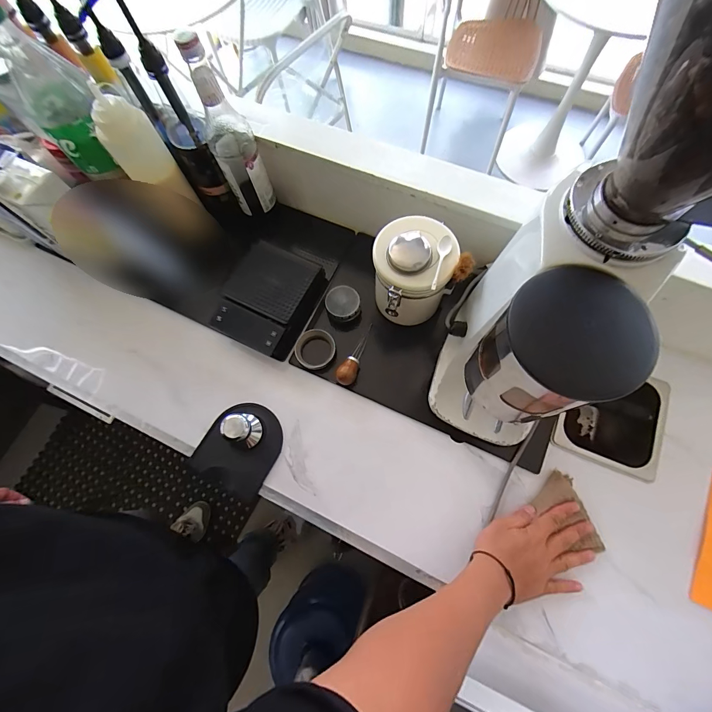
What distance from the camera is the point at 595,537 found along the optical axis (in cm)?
50.9

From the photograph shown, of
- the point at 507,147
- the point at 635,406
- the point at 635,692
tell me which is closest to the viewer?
the point at 635,692

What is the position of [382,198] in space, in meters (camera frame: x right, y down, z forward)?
(0.043, -0.261, 0.587)

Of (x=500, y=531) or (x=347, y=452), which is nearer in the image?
(x=500, y=531)

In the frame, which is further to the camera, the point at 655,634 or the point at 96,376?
the point at 96,376

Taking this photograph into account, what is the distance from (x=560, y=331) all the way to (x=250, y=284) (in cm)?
47.7

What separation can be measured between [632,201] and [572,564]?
0.48m

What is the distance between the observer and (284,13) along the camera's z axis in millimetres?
1459

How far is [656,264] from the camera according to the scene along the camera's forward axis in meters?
0.32

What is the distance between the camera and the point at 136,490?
1.33m

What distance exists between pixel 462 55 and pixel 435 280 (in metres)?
1.60

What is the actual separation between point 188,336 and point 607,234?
63.5 centimetres

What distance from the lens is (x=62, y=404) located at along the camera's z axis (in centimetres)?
133.1

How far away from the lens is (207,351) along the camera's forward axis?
64.6cm

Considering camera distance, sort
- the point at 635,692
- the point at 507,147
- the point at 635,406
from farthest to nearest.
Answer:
1. the point at 507,147
2. the point at 635,406
3. the point at 635,692

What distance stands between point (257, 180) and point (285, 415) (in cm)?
41.6

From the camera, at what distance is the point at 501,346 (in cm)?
37.0

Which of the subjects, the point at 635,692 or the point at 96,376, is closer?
the point at 635,692

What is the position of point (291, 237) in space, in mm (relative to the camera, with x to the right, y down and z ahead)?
(-132, -245, 730)

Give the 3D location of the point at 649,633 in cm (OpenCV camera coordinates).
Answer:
(40.2, 38.1, 48.5)

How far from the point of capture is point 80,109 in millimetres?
530

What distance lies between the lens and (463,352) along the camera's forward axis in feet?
1.81

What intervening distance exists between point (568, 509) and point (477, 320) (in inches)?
12.04
